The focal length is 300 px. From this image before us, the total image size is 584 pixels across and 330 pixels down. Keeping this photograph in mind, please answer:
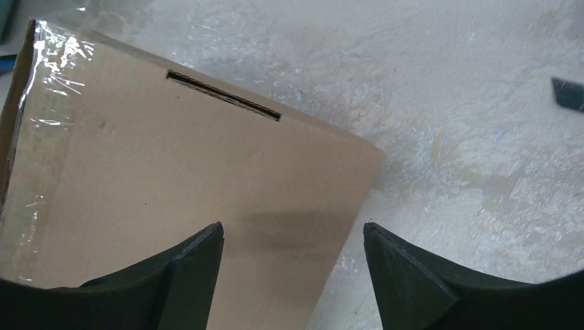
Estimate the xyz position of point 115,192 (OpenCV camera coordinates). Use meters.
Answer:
(-0.097, 0.012, 0.158)

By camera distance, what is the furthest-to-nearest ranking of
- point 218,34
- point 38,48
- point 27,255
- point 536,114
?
point 218,34
point 536,114
point 27,255
point 38,48

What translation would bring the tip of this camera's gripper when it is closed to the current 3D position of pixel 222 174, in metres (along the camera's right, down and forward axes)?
(-0.037, -0.024, 0.007)

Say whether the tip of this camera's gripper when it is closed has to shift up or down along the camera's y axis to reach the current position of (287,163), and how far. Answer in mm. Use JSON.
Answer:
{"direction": "up", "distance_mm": 29}

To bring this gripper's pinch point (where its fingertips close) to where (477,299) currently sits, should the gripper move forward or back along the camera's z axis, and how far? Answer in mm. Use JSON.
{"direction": "back", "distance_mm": 92}

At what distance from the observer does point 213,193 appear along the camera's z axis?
0.158 meters

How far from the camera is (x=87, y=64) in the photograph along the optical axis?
0.141m

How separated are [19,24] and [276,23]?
0.253m

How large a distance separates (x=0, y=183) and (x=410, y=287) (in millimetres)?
205

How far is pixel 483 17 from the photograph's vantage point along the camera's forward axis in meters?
0.206

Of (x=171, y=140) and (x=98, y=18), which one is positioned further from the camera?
(x=98, y=18)

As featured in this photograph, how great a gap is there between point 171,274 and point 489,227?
0.221 metres

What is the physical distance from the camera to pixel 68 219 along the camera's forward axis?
0.531ft

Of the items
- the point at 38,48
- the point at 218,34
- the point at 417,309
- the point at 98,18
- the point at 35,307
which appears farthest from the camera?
the point at 98,18

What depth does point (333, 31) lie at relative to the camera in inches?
8.95

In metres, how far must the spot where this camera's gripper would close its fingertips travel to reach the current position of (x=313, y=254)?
0.036

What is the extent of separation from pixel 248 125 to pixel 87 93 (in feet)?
0.262

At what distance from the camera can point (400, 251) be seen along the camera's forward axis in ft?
0.323

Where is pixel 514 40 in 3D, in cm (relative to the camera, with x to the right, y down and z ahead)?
(15.0, -8.9, 20.4)

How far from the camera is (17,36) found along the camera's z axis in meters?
0.284

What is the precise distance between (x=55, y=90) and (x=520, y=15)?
285 millimetres

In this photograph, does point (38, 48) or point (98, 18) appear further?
point (98, 18)

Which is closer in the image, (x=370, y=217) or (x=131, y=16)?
(x=370, y=217)

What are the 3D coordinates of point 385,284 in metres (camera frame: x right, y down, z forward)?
(0.033, 0.044, 0.113)

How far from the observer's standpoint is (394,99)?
0.223 metres

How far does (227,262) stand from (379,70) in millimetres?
171

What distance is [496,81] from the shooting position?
0.209 metres
